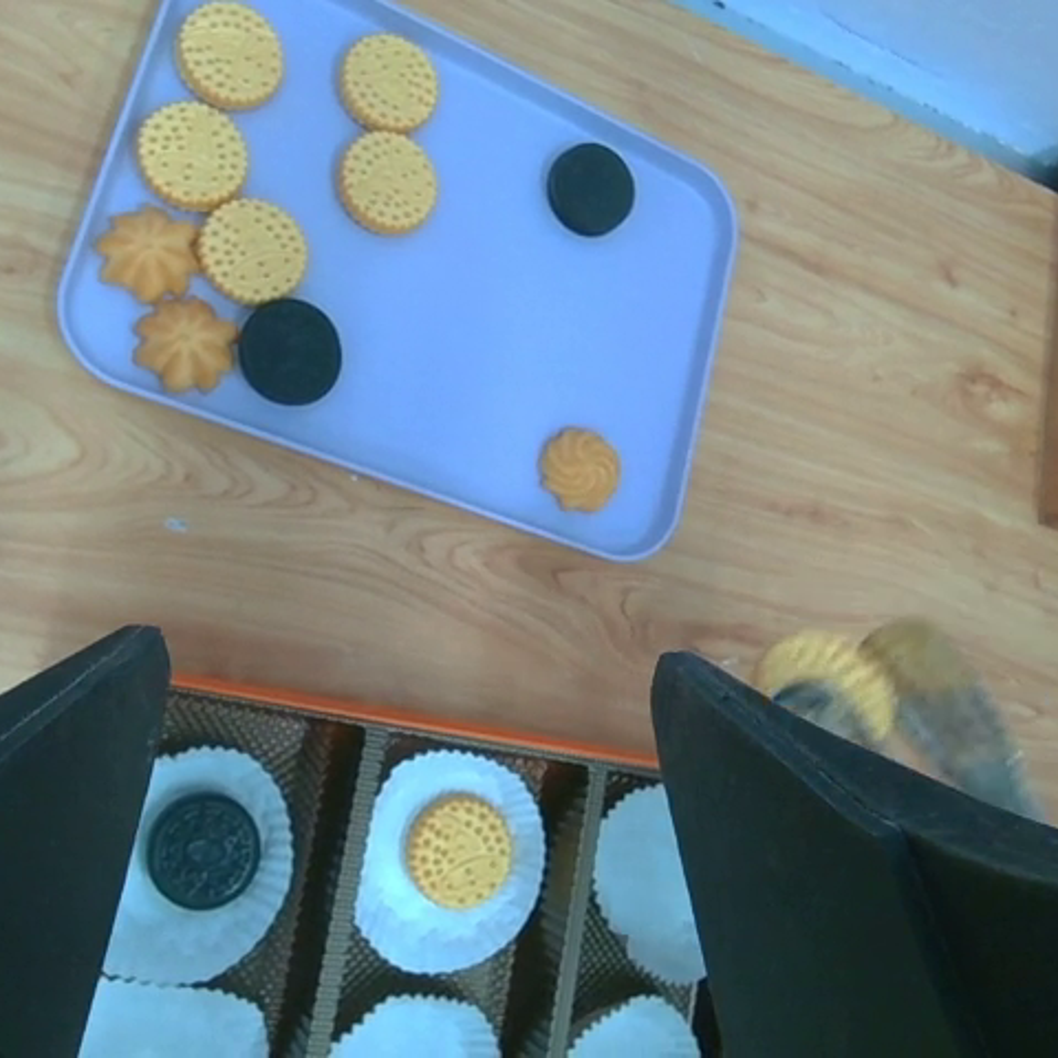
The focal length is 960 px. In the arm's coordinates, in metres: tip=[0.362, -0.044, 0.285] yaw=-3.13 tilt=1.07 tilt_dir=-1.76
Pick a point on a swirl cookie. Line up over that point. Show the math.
Swirl cookie: pixel (576, 452)
Going straight down, the gripper lands at: (207, 673)
Gap right in the picture ≈ 0.177 m
Gap up in the picture ≈ 0.111 m
Picture right, in the arm's axes = (cos(yaw), sin(yaw)) = (cos(-3.13), sin(-3.13)) = (-1.000, -0.012)
Picture up, in the arm's axes = (-sin(yaw), cos(yaw)) = (0.012, -1.000)
Move = gap right * picture right + gap up * picture up = 0.177 * (-1.000, -0.012) + 0.111 * (0.012, -1.000) = (-0.176, -0.113) m
Target = tip + move = (0.362, -0.044) + (-0.176, -0.113) = (0.186, -0.157) m
Length of the move = sqrt((-0.176)^2 + (-0.113)^2) = 0.209 m
Lined up before the move (within 0.02 m)? 0.209 >= 0.02, so no
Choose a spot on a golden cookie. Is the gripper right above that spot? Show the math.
Golden cookie: pixel (195, 155)
Going straight down, the gripper lands at: (207, 673)
Gap right in the picture ≈ -0.013 m
Gap up in the picture ≈ 0.222 m
Picture right, in the arm's axes = (cos(yaw), sin(yaw)) = (cos(-3.13), sin(-3.13)) = (-1.000, -0.012)
Picture up, in the arm's axes = (-sin(yaw), cos(yaw)) = (0.012, -1.000)
Move = gap right * picture right + gap up * picture up = -0.013 * (-1.000, -0.012) + 0.222 * (0.012, -1.000) = (0.016, -0.222) m
Target = tip + move = (0.362, -0.044) + (0.016, -0.222) = (0.378, -0.266) m
Length of the move = sqrt(0.016^2 + (-0.222)^2) = 0.223 m
Lined up (within 0.02 m)? 0.223 >= 0.02, so no
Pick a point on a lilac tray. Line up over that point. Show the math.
Lilac tray: pixel (525, 329)
Going straight down, the gripper lands at: (207, 673)
Gap right in the picture ≈ 0.152 m
Gap up in the picture ≈ 0.172 m
Picture right, in the arm's axes = (cos(yaw), sin(yaw)) = (cos(-3.13), sin(-3.13)) = (-1.000, -0.012)
Picture up, in the arm's axes = (-sin(yaw), cos(yaw)) = (0.012, -1.000)
Move = gap right * picture right + gap up * picture up = 0.152 * (-1.000, -0.012) + 0.172 * (0.012, -1.000) = (-0.150, -0.174) m
Target = tip + move = (0.362, -0.044) + (-0.150, -0.174) = (0.212, -0.218) m
Length of the move = sqrt((-0.150)^2 + (-0.174)^2) = 0.230 m
Lined up before the move (within 0.02 m)? 0.230 >= 0.02, so no
